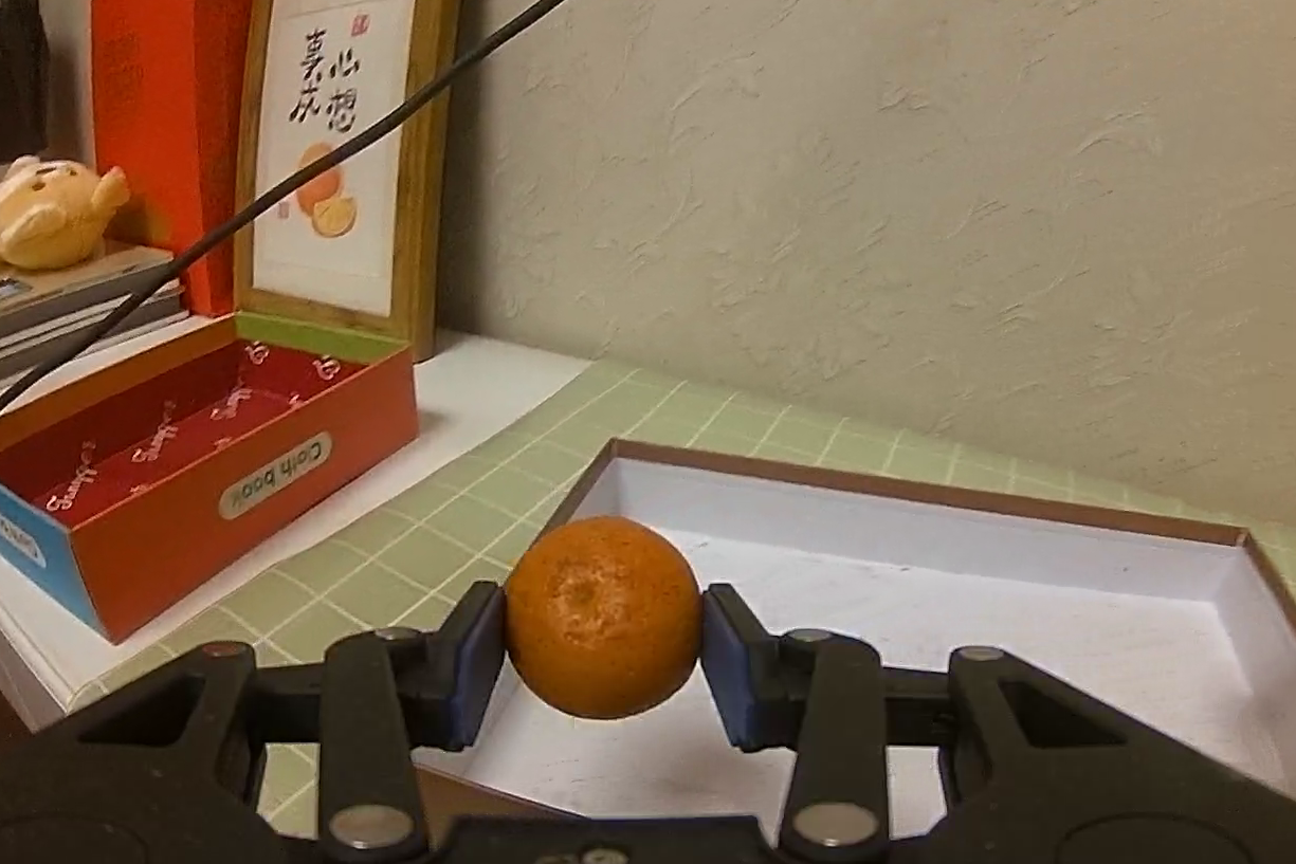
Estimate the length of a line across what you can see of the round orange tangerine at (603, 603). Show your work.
True size ≈ 3.9 cm
Edge pixels: (603, 516), (603, 720)
Apparent size = 720 − 516 = 204 px
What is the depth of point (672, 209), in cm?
55.4
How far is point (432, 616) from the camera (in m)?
0.327
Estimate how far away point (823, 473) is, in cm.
35.7
